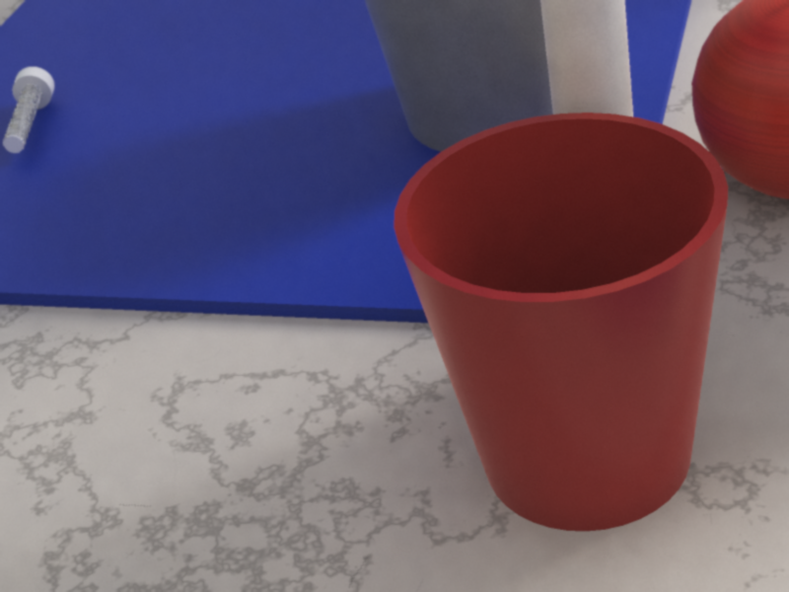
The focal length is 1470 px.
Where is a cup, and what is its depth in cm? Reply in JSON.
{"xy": [577, 361], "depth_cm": 32.2}
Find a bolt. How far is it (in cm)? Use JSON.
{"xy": [29, 100], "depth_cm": 57.0}
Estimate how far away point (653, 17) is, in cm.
56.4
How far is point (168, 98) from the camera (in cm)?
57.6
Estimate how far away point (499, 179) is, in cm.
37.2
